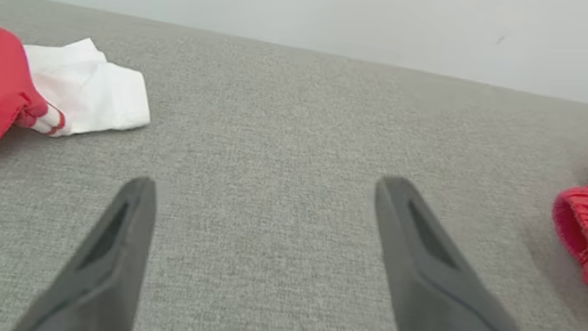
In this image, the depth of the surface at (336,317) is roughly 21.0 cm.
Of the two, the surface at (550,113) and the surface at (247,247), the one nearest the camera is the surface at (247,247).
From the lens, the surface at (496,13) is about 60.3 cm away.
Between the surface at (258,158) and the surface at (112,25), the one more in the foreground is the surface at (258,158).
The 3D distance between the surface at (96,113) and the surface at (258,158) comes to 8.1 cm.
